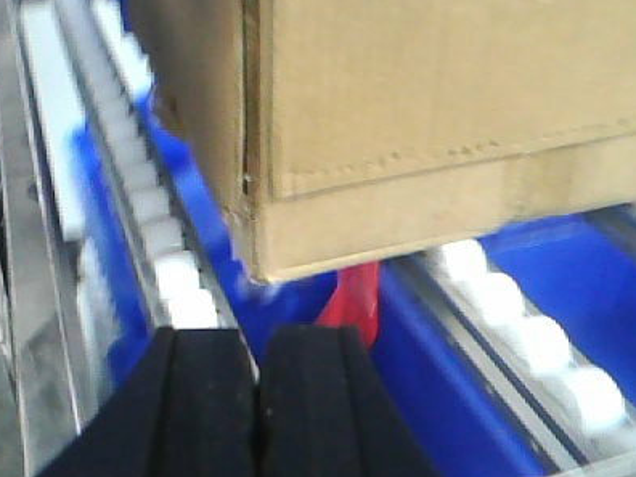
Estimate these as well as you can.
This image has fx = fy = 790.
[request] Depth reading at point (556, 447) in millimeters?
[reply] ~352 millimetres
[request] how much further back is point (277, 167) compared to point (312, 342)
Give it in millimeters.
[reply] ~238 millimetres
[request] What's the z-distance of point (635, 330) from the camera in millimeters?
[reply] ~878 millimetres
[request] Estimate how far point (598, 400) lies from point (635, 330) in the physical scene. Give it in millimeters.
[reply] ~553 millimetres
